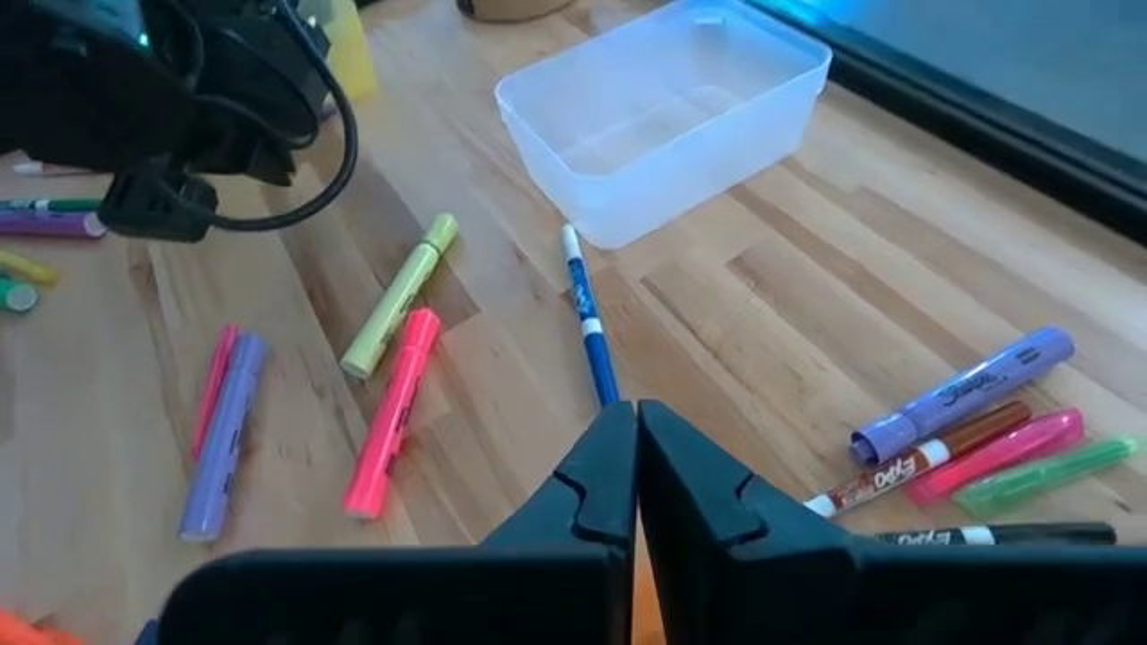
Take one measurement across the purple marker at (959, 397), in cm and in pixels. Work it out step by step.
True span ≈ 12.3 cm
Opposite edges: (853, 457), (1069, 336)
Span in pixels = sqrt((1069 - 853)^2 + (457 - 336)^2) = 248 px
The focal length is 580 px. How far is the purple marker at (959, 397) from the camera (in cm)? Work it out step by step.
Distance = focal length * true span / span in pixels = 580 * 12.3 / 248 = 28.8 cm
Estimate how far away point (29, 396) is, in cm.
35.7
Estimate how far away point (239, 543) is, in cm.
28.5
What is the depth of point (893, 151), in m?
0.39
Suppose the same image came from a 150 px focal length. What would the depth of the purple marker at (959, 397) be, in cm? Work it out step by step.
Distance = focal length * true span / span in pixels = 150 * 12.3 / 248 = 7.4 cm
